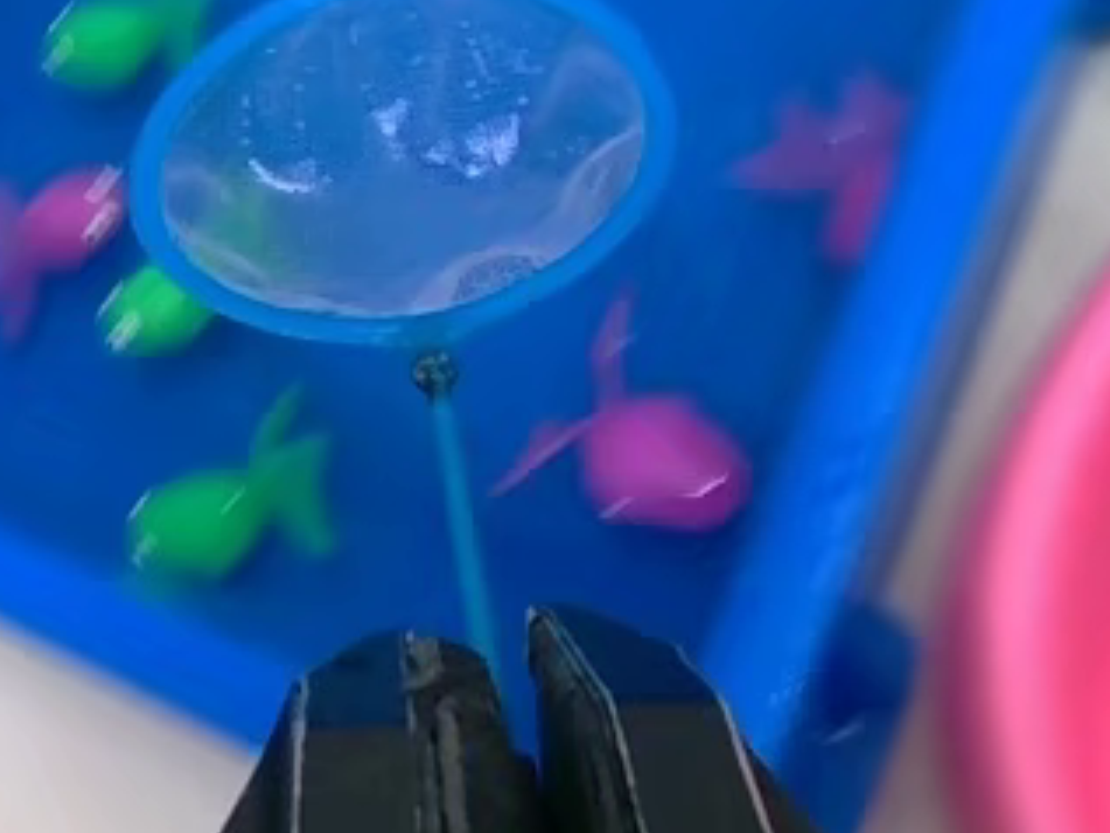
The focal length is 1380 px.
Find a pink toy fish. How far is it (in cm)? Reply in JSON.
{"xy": [663, 467], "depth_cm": 18.9}
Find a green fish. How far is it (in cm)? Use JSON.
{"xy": [194, 526], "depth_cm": 21.6}
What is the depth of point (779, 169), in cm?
19.8
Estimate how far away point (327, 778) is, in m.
0.068
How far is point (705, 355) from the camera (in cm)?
19.5
